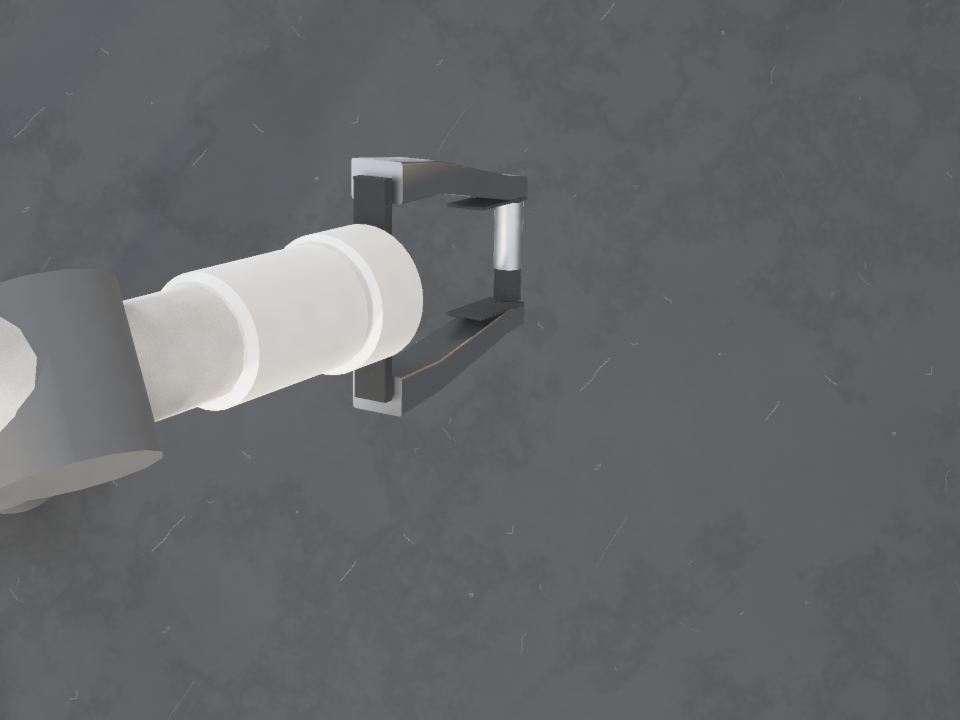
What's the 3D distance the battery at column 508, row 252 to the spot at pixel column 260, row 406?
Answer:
roughly 20.9 centimetres
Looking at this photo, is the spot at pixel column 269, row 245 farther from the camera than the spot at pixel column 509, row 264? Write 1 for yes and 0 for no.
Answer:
1
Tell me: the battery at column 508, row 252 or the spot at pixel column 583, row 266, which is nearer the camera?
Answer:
the battery at column 508, row 252
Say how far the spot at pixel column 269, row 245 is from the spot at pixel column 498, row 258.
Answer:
roughly 19.8 centimetres
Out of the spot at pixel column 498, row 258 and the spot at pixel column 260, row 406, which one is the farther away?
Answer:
the spot at pixel column 260, row 406
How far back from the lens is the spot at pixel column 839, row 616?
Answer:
roughly 83.4 centimetres
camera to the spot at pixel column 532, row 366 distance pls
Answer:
roughly 85.7 centimetres
